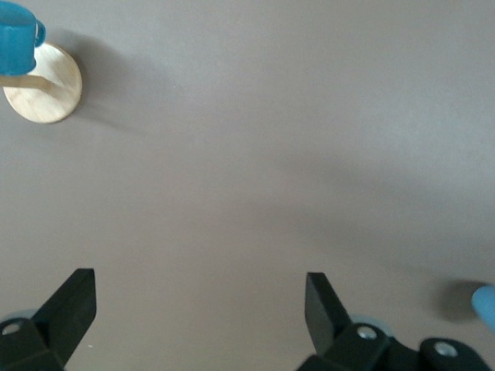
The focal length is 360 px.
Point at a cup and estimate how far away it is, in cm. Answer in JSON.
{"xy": [8, 30], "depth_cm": 42.9}
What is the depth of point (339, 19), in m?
0.556
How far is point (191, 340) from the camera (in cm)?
65.5
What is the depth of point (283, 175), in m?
0.599
